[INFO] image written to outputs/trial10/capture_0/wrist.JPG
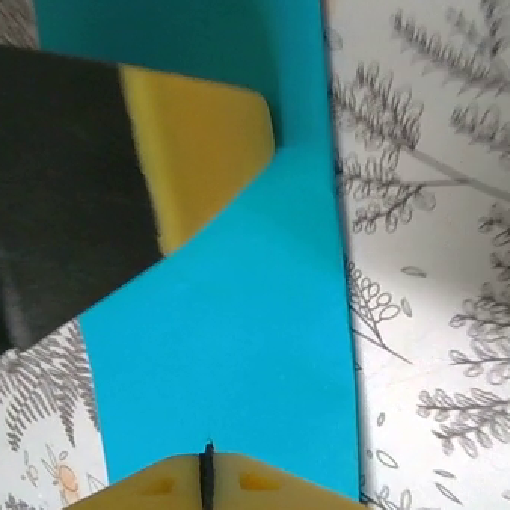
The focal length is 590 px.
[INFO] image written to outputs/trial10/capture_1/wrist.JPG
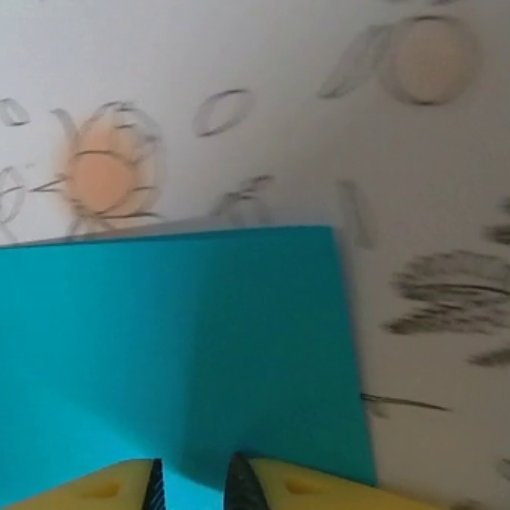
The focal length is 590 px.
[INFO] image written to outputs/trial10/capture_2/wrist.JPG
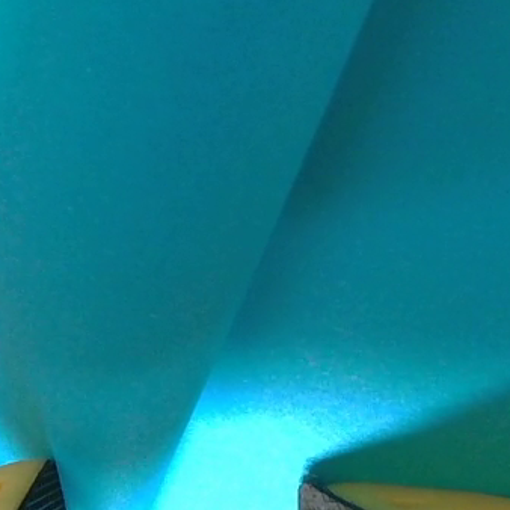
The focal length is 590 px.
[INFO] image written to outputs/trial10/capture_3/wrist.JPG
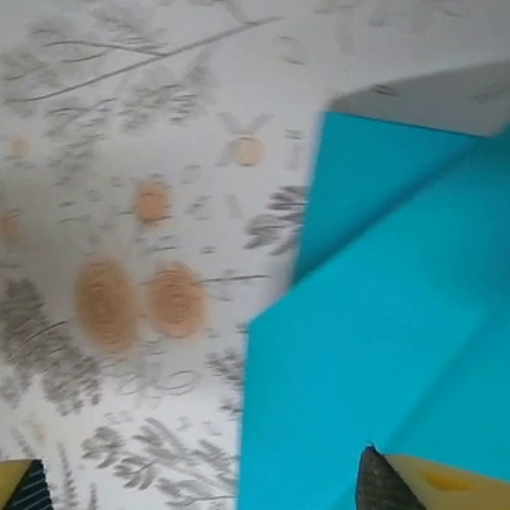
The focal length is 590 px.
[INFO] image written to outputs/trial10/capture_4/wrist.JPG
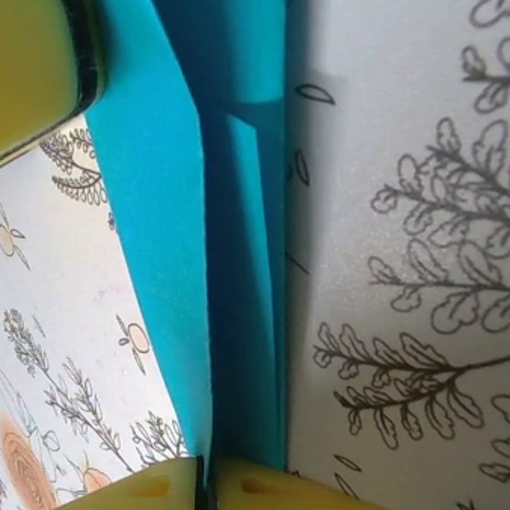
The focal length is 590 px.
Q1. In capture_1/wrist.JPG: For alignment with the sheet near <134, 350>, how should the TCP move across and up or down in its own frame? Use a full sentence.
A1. 0.5 inches to the left and 0.7 inches up should do it.

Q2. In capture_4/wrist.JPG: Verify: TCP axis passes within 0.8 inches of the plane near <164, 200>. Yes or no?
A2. no

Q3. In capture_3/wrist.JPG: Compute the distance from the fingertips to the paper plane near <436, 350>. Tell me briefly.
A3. The paper plane near <436, 350> is 3.6 inches away.

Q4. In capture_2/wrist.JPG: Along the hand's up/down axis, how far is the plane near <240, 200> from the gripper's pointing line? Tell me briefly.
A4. The plane near <240, 200> is 1.9 inches up.

